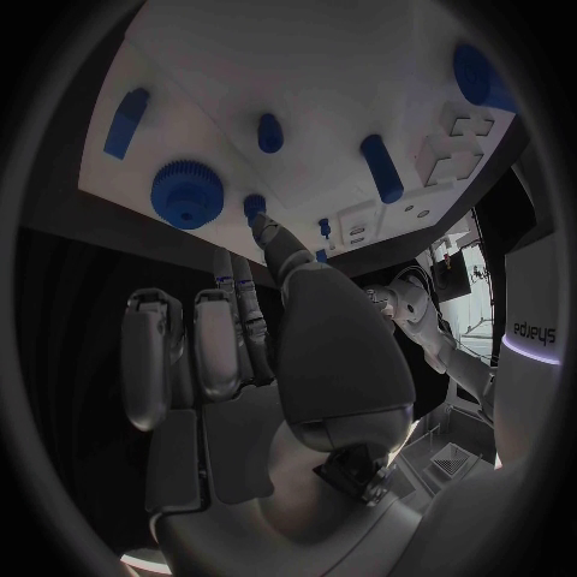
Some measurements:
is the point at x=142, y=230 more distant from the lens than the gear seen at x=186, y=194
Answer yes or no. Yes.
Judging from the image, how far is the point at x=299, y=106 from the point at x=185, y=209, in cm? 9.6 cm.
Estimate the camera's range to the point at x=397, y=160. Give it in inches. 4.5 in.
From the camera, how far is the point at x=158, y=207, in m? 0.101 m.
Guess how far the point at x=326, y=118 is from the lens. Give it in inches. 2.8 in.
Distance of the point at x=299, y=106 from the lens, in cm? 6.3 cm.
